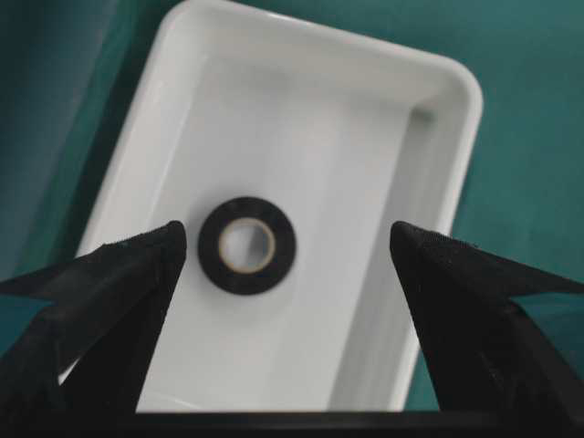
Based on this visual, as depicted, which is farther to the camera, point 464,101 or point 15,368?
point 464,101

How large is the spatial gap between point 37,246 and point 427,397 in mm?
293

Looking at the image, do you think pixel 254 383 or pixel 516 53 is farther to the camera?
pixel 516 53

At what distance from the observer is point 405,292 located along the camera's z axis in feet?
0.511

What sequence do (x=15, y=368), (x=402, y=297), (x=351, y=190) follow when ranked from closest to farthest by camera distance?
(x=15, y=368) < (x=402, y=297) < (x=351, y=190)

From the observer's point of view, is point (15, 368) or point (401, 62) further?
point (401, 62)

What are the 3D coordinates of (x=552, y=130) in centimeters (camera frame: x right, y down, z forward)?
(19.4, -6.1, 41.7)

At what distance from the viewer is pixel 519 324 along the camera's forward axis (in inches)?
3.66

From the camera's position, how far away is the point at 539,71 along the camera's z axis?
1.391 feet

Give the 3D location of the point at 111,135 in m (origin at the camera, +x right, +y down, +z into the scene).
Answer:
(-0.126, -0.059, 0.427)

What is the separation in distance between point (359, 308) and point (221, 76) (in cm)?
19.9

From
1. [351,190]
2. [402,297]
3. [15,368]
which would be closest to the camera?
[15,368]

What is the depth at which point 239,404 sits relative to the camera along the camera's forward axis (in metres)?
0.395

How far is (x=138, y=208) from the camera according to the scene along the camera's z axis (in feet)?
1.347

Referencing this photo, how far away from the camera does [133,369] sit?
0.423 feet

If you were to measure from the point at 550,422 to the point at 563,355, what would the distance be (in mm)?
10

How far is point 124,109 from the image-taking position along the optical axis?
43.0cm

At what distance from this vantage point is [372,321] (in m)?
0.399

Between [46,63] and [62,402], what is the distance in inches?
15.72

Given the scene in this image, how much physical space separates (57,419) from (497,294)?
0.254ft

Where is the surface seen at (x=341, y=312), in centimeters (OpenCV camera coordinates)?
(4.0, 6.8, 40.2)

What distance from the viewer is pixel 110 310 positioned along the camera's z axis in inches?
4.39

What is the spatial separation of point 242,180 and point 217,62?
0.093 m
